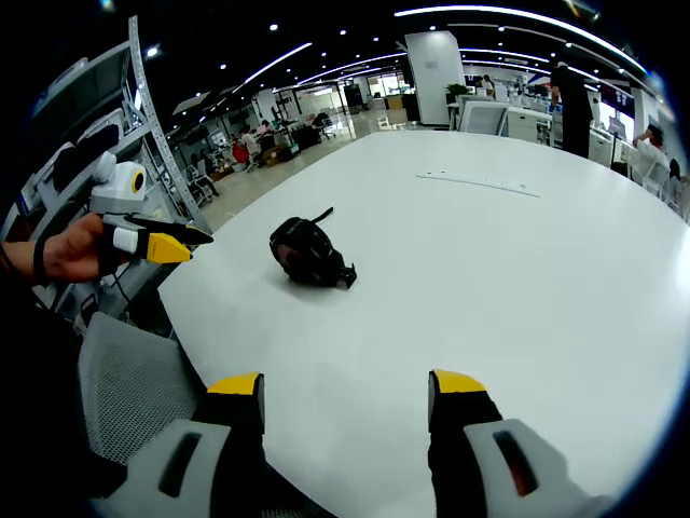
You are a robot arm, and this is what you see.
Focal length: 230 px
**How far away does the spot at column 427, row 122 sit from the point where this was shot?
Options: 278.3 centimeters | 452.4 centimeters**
452.4 centimeters

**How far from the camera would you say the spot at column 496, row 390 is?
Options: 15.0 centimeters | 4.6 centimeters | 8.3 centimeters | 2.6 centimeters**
15.0 centimeters

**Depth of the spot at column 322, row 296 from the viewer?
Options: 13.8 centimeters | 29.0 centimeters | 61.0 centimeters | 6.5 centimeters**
29.0 centimeters

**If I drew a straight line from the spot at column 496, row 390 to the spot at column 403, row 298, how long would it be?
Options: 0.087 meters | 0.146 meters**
0.146 meters

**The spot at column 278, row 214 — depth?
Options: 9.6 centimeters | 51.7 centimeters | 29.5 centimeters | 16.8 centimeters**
51.7 centimeters

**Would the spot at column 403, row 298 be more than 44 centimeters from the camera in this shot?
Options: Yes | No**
No

